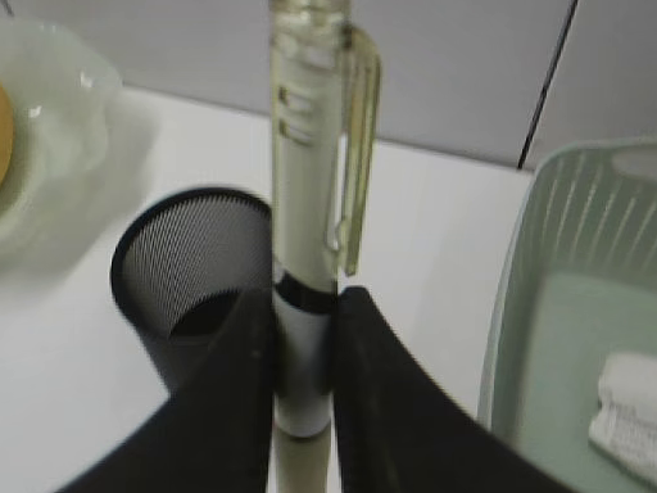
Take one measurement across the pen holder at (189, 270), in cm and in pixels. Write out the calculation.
True span ≈ 8.7 cm
Opposite edges: (135, 326), (254, 196)
Span in the image = √((254 − 135)² + (326 − 196)²) = 176 px
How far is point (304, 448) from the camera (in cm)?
12.2
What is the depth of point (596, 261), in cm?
37.2
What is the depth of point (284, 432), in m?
0.121
